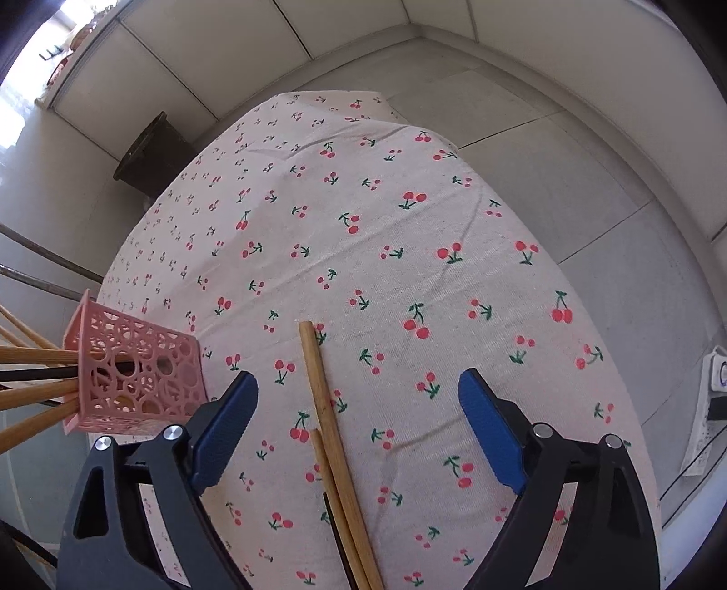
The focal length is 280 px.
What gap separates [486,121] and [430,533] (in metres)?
0.677

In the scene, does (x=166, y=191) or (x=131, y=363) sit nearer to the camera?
(x=131, y=363)

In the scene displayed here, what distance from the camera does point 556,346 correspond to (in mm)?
108

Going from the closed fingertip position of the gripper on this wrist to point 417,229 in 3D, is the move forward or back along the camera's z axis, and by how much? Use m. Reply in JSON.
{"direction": "forward", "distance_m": 0.025}

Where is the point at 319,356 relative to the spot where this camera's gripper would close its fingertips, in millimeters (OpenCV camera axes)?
(-23, -6, 20)

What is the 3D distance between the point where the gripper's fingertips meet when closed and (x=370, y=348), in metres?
0.018

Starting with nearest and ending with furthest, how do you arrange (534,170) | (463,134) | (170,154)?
(534,170) < (463,134) < (170,154)

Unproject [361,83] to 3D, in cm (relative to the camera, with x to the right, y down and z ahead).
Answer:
(1.0, -67.7, 68.2)

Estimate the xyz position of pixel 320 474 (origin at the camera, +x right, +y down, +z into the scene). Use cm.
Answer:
(-2.1, 9.4, 12.9)

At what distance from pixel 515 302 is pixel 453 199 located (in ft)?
0.233

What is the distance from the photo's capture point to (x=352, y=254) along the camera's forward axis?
16.4cm

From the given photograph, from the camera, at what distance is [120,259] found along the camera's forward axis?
1.051 ft

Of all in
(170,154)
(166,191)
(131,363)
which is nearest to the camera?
(131,363)

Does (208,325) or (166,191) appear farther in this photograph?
(166,191)

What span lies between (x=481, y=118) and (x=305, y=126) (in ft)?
1.583

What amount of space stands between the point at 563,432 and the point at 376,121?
0.251 meters

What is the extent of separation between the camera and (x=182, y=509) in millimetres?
39

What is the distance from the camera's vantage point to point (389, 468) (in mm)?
119

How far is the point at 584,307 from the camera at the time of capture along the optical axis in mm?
109

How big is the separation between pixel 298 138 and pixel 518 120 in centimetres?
52.9

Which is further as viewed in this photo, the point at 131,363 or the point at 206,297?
the point at 206,297

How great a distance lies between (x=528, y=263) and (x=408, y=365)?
0.081 m

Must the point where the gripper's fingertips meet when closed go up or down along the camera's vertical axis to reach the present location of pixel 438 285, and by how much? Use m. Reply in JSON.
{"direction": "up", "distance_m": 0.044}

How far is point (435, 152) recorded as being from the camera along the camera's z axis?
0.171m

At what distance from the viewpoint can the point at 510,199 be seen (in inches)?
15.99

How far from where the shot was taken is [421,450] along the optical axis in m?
0.117

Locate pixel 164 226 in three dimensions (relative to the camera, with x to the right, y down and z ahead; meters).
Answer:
(-0.235, -0.089, 0.271)
